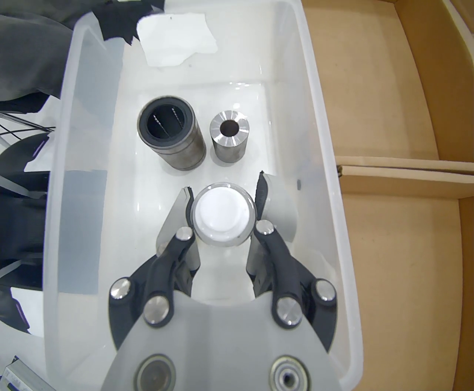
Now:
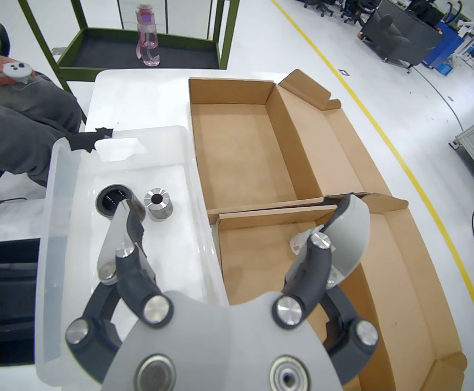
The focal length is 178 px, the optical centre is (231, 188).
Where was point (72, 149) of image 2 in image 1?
[104, 36]
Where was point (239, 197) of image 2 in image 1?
[349, 144]
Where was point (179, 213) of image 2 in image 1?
[254, 158]
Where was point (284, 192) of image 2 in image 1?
[421, 145]
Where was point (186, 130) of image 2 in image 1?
[294, 0]
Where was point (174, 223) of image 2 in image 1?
[246, 171]
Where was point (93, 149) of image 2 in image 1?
[135, 36]
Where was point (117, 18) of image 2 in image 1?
out of view
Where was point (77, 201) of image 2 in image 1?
[118, 125]
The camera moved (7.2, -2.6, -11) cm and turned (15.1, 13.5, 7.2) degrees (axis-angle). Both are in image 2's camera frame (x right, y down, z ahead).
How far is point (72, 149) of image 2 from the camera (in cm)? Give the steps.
Same point in image 1: (104, 36)
Lens distortion: too large to triangulate
Estimated depth: about 26.4 cm
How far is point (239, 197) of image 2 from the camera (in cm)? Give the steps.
Same point in image 1: (349, 144)
Lens distortion: too large to triangulate
Estimated depth: about 35.8 cm
